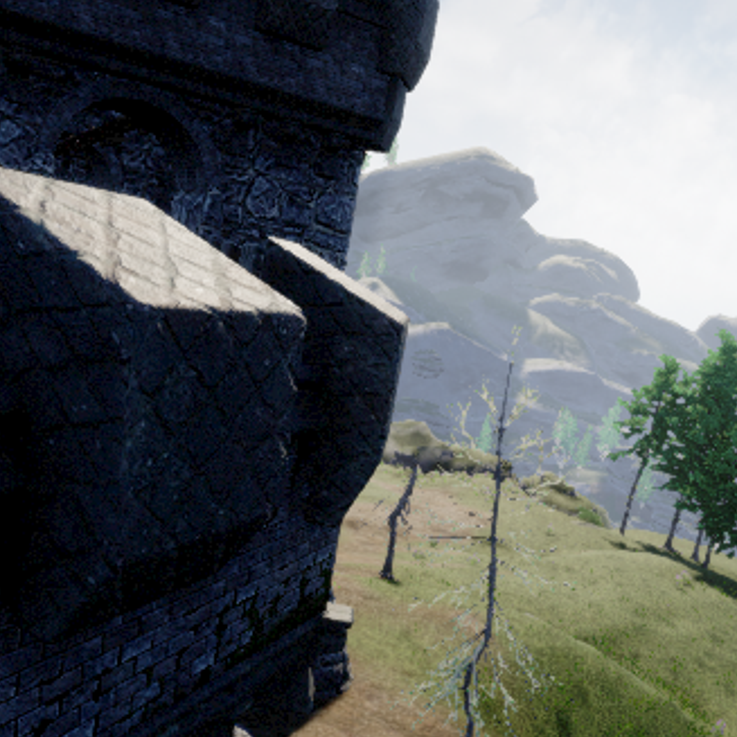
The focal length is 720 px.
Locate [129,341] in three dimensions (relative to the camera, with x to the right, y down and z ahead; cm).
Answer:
(-107, -11, 317)

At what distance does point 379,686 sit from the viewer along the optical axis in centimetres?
1706

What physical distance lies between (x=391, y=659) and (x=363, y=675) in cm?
130

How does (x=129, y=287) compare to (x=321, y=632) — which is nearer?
(x=129, y=287)

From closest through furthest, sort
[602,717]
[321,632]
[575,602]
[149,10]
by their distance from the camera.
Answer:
[321,632]
[149,10]
[602,717]
[575,602]

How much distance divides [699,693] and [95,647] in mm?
25985

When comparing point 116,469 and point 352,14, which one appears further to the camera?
point 352,14

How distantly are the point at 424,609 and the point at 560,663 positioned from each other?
4.22 m

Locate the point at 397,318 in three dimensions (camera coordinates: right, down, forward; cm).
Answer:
(23, -39, 615)

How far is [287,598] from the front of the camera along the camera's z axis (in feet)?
20.8

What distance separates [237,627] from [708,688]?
24.9m

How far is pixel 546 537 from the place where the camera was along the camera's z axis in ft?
142

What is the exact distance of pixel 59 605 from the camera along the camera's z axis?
3.48 m

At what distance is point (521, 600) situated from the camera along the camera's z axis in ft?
91.6

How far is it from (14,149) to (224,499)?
36.6ft

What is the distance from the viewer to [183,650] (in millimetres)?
5100

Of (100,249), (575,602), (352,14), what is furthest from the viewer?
(575,602)

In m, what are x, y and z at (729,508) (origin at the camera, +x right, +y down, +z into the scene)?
(19.24, 7.68, 39.07)

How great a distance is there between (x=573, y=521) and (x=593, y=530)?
62.3 inches

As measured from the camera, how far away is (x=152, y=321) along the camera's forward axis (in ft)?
10.5

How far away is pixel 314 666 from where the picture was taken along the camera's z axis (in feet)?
53.2

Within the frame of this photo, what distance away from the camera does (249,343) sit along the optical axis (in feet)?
12.6
